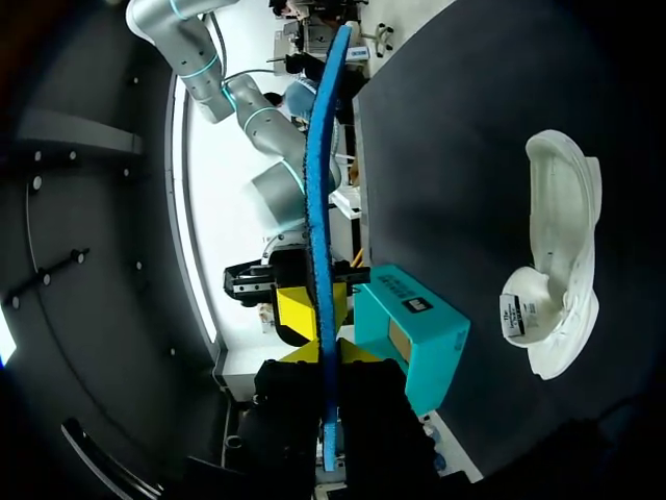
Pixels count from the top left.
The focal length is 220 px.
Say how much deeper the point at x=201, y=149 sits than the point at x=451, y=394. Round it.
208 centimeters
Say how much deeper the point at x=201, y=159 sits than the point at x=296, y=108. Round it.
75 centimeters
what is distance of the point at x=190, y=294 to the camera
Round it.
260 centimeters
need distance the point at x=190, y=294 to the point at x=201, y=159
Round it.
191 centimeters
